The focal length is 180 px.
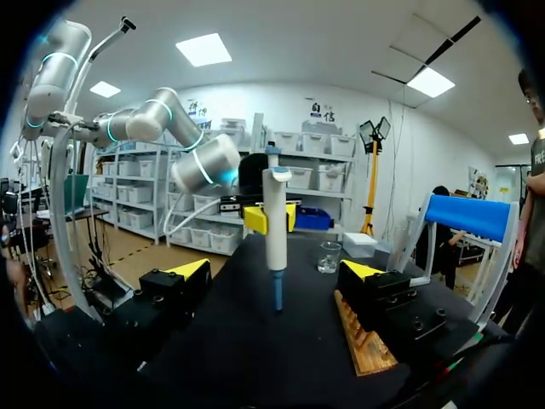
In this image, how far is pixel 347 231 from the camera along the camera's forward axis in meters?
2.037

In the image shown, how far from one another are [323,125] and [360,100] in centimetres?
81.8

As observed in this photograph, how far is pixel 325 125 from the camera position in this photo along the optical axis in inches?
93.83

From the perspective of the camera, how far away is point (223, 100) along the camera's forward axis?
247.7 centimetres

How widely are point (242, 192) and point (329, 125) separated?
2.476 meters

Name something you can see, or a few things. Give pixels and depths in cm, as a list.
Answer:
- pipette [276,214]: 19.3 cm

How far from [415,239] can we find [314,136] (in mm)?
1780

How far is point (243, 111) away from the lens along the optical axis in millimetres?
2467

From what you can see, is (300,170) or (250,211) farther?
(300,170)

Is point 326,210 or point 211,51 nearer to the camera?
point 211,51

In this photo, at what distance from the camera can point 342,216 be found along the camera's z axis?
2369 mm

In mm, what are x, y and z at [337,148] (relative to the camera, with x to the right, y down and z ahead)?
(694, -580, 1900)

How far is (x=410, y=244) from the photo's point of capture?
14.46 inches

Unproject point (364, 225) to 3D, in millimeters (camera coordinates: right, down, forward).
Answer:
(985, 282, 1819)

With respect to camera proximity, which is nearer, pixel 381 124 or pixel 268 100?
pixel 381 124

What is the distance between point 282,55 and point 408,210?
2.974 metres

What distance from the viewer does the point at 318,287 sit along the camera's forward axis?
1.359 feet

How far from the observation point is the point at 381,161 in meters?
2.356
